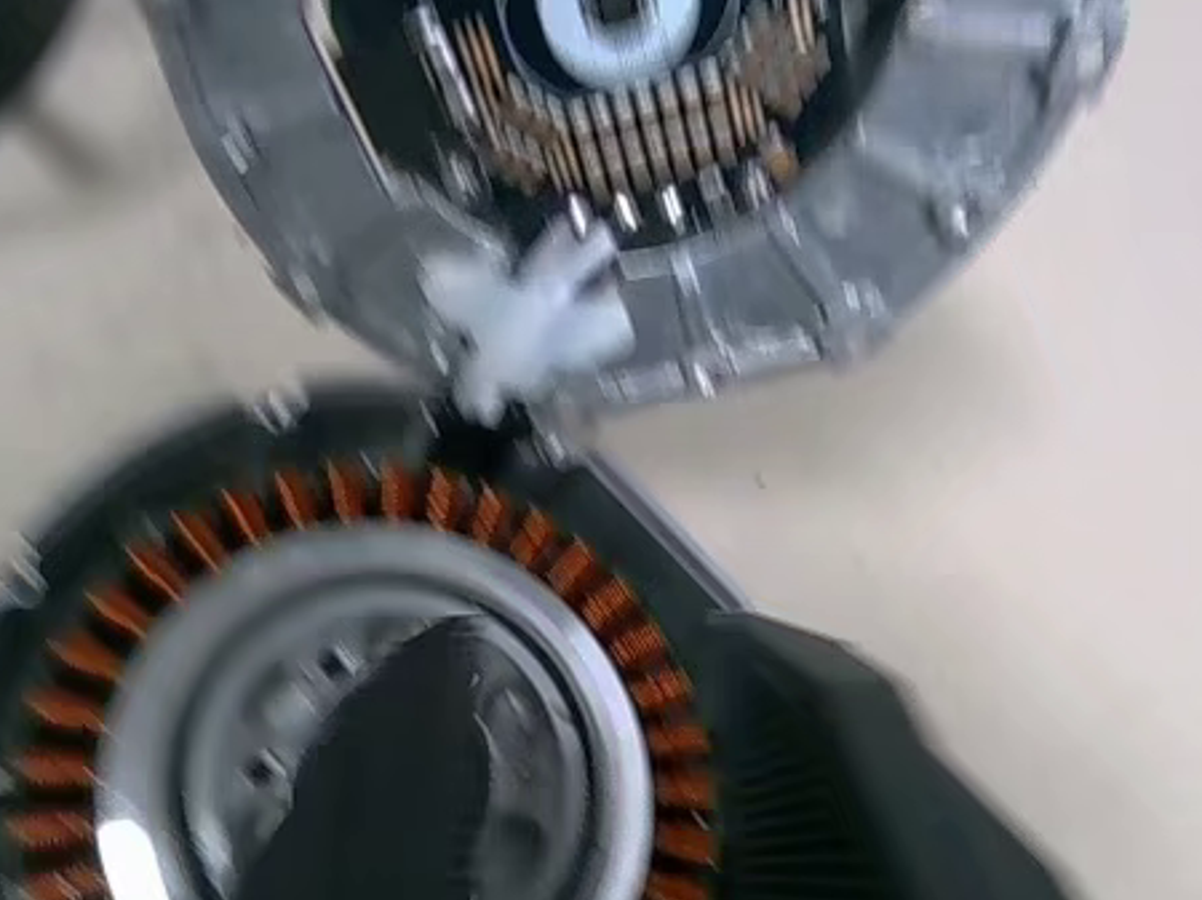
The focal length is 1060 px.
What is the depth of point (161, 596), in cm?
11.7
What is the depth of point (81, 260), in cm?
15.4
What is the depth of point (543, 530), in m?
0.130
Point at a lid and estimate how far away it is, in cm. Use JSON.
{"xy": [799, 92], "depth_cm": 10.8}
